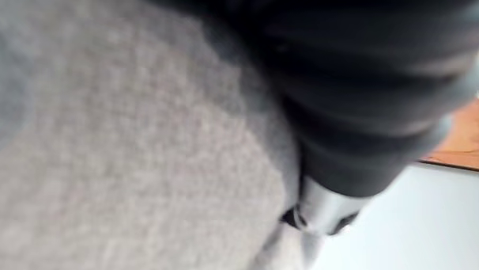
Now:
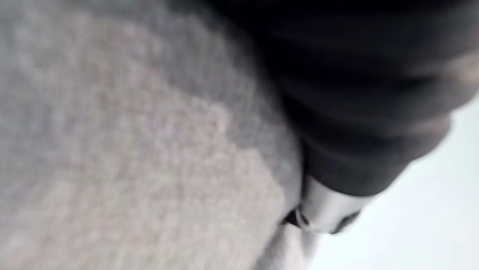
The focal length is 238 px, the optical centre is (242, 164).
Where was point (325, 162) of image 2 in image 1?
on the gripper
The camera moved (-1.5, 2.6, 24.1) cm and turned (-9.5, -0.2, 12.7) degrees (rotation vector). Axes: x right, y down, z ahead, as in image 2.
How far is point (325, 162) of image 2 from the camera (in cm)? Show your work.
Match in image 1: it moves with the camera, so can't triangulate
Depth by eye ≈ 6.4 cm
